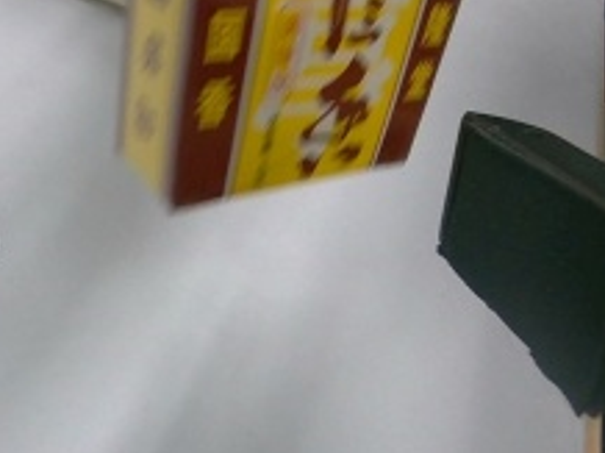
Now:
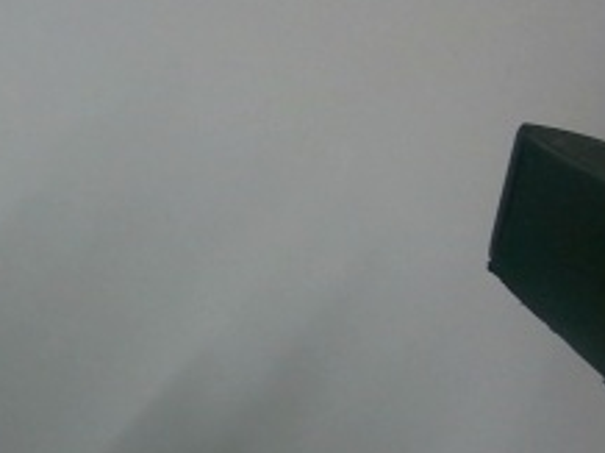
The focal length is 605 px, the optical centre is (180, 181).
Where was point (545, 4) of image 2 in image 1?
[284, 351]
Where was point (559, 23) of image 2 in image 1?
[304, 396]
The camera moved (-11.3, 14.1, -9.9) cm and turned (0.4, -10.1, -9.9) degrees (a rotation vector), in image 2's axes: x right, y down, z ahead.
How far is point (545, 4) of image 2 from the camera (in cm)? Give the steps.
In image 1: (284, 351)
Lens distortion: small
Without the rotation = (284, 351) rotated by (-0.4, 10.1, 9.9) degrees = (365, 389)
Parallax in y = 389 - 4 = 385 px
Pixels from centre = 389 - 181 = 208 px
Depth = (focal length * move down - pixels from centre * move ahead) / parallax = (605 * 14.1 - 208 * (-9.9)) / 385 = (8530.5 - (-2059.2)) / 385 = 10589.7 / 385 = 27.5 cm
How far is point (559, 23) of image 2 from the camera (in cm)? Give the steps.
In image 1: (304, 396)
Lens distortion: small
Without the rotation = (304, 396) rotated by (-0.4, 10.1, 9.9) degrees = (378, 440)
Parallax in y = 440 - 23 = 417 px
Pixels from centre = 440 - 181 = 259 px
Depth = (focal length * move down - pixels from centre * move ahead) / parallax = (605 * 14.1 - 259 * (-9.9)) / 417 = (8530.5 - (-2564.1)) / 417 = 11094.6 / 417 = 26.6 cm
